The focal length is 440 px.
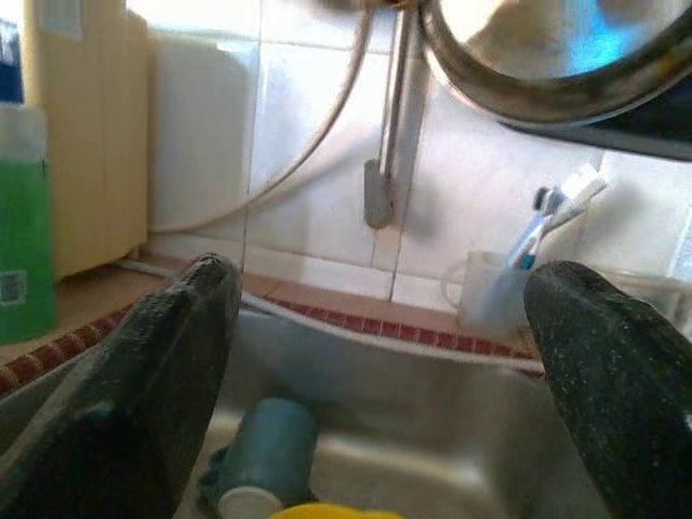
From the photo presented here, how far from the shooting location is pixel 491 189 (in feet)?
1.54

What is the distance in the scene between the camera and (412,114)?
0.47 m

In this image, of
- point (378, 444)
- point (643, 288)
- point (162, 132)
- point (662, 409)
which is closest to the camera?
point (662, 409)

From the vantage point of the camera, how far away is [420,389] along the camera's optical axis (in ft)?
1.43

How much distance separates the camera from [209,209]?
529mm

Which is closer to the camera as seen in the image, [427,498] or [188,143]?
[427,498]

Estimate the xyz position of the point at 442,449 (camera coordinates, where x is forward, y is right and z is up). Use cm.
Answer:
(44.6, 9.9, -20.0)

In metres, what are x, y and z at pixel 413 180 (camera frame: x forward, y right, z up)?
(0.482, 0.075, 0.081)

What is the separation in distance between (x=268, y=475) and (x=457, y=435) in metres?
0.19

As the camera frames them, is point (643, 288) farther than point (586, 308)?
Yes

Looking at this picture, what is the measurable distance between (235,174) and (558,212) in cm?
34.8

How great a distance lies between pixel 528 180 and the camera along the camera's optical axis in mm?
462

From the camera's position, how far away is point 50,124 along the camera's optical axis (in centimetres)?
35.1

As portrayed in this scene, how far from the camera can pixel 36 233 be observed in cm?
30.9

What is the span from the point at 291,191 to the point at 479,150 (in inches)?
8.38

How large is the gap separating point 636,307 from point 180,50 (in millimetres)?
541

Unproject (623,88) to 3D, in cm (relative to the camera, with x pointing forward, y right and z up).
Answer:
(37.1, 23.7, 14.0)

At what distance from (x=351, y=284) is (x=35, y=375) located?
1.038 ft

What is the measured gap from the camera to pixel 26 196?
29.7 cm

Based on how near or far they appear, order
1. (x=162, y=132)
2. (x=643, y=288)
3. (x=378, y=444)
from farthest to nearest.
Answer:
1. (x=162, y=132)
2. (x=378, y=444)
3. (x=643, y=288)

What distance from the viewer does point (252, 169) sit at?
20.11 inches

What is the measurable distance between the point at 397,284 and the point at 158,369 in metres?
0.46

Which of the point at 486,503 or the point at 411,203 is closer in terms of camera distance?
the point at 486,503
